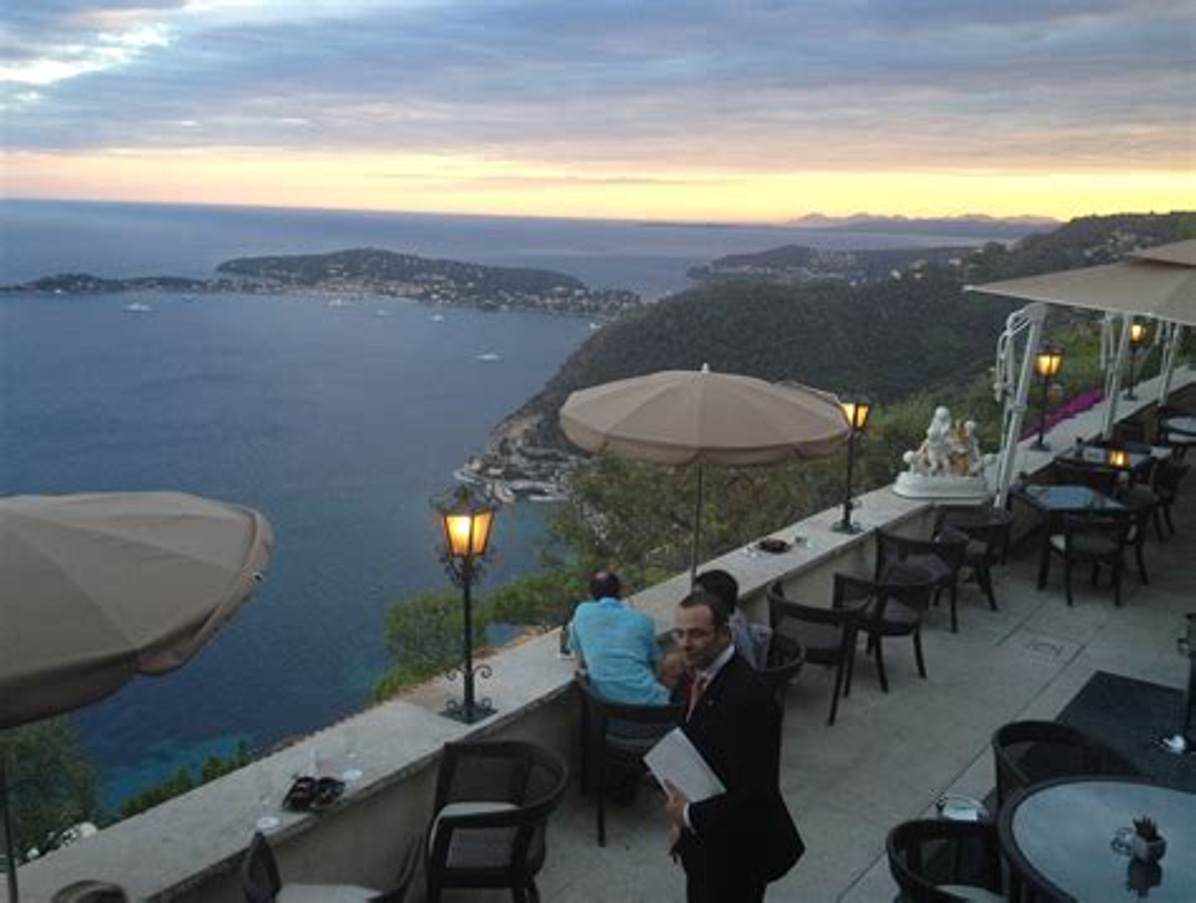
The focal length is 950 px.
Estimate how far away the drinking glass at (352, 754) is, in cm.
410.7
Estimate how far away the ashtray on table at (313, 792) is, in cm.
372.4
